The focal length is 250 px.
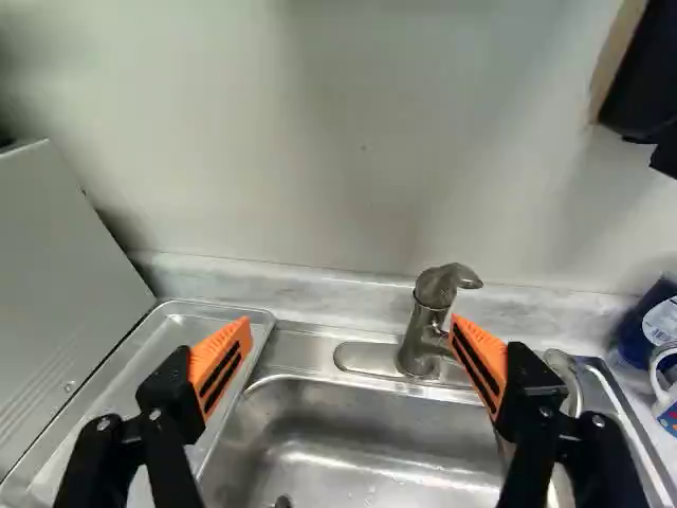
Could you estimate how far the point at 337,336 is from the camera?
0.45m

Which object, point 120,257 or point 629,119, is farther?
point 120,257

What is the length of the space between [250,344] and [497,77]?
344 mm

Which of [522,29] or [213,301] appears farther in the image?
[213,301]

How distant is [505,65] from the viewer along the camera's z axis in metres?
0.25

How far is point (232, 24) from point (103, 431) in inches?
14.06

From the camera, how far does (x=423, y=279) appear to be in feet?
0.98

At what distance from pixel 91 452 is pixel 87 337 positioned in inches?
15.65

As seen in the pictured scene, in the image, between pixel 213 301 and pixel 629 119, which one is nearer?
pixel 629 119

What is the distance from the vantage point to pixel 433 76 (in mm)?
261

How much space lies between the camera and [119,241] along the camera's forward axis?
1.590 ft

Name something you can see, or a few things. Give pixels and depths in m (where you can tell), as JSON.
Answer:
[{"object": "tap", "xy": [425, 319], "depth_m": 0.311}, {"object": "tray", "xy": [170, 343]}]

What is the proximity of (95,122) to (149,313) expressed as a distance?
316 millimetres

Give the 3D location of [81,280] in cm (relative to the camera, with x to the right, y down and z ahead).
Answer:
(-37.5, 2.2, 34.5)

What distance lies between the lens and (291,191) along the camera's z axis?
367 millimetres

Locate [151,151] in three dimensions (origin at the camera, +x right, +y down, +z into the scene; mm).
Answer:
(-286, -164, 360)

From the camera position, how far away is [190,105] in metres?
0.31

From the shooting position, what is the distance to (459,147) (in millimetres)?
299
